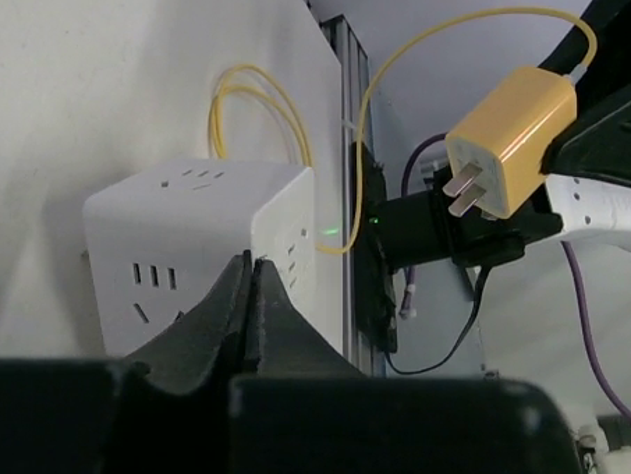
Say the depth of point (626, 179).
234 millimeters
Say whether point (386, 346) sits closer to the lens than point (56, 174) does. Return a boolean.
false
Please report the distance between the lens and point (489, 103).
210 millimeters
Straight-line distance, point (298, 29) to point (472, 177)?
330 millimeters
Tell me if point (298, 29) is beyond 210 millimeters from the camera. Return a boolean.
true
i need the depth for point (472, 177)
215 millimeters
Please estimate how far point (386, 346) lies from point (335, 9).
395 millimeters
